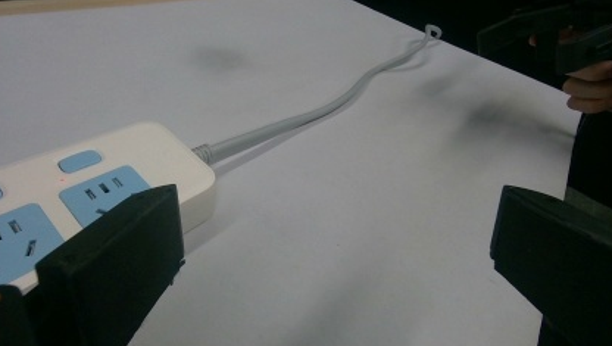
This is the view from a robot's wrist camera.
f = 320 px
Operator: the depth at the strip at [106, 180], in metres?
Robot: 0.161 metres.
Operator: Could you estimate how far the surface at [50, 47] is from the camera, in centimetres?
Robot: 28.6 centimetres.
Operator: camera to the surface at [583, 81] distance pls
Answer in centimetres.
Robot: 29.7 centimetres.
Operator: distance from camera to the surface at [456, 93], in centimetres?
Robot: 39.7 centimetres.
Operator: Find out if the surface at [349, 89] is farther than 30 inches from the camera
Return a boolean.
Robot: False
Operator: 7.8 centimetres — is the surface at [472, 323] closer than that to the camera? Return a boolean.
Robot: False
